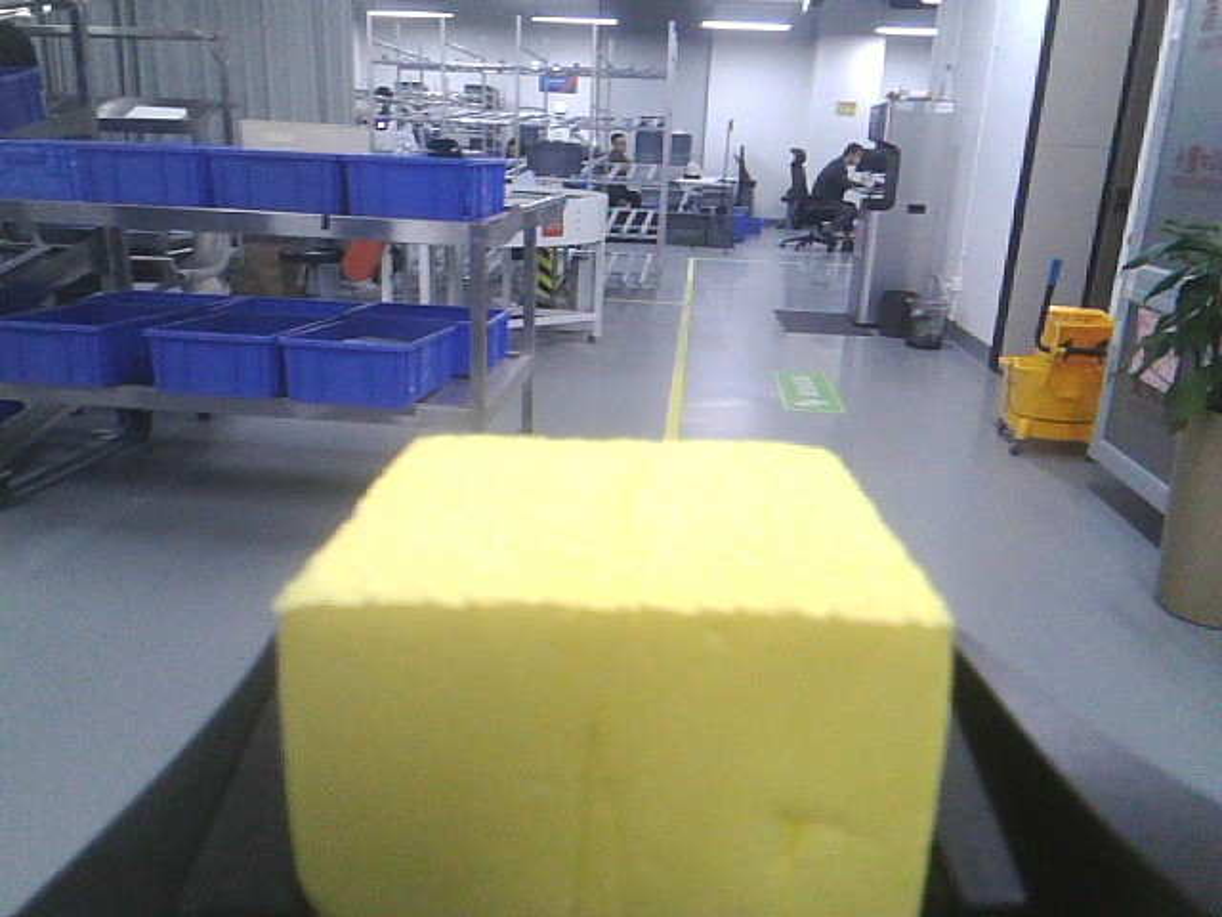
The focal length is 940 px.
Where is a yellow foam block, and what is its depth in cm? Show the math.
Location: (615, 669)
Edges: (277, 676), (951, 676)
Apparent size = 951 - 277 = 674 px
True size ≈ 4.9 cm
Distance from the camera = focal length · true size / apparent size = 940 · 4.9 / 674 = 6.8 cm
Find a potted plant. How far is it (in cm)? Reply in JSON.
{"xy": [1186, 421], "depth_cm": 211.5}
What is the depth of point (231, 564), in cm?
239.0
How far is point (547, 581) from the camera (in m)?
0.069
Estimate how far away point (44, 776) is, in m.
1.599
